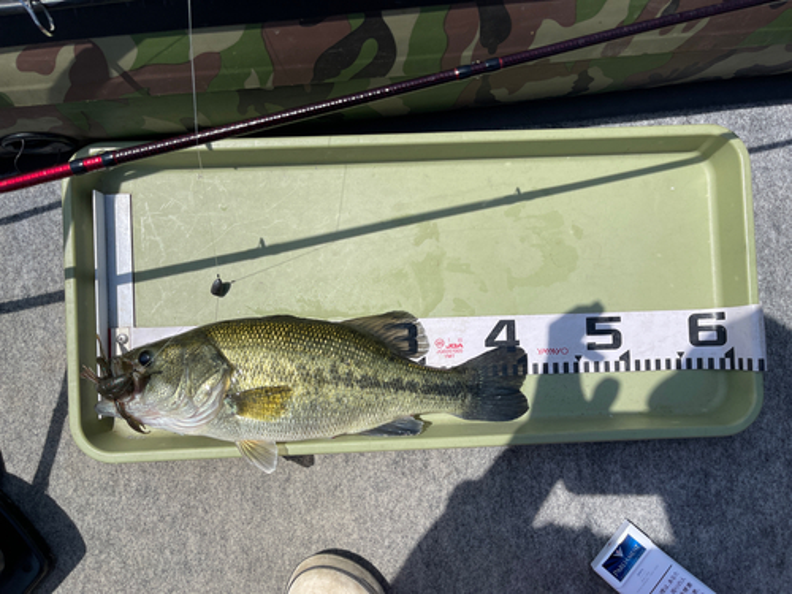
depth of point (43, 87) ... 45.7 cm.
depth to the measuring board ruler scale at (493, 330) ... 54.8 cm.
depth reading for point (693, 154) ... 56.5 cm.
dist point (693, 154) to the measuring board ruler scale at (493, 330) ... 26.8 cm.
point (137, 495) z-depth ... 58.4 cm.
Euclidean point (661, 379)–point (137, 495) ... 54.4 cm.
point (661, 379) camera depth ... 55.8 cm.
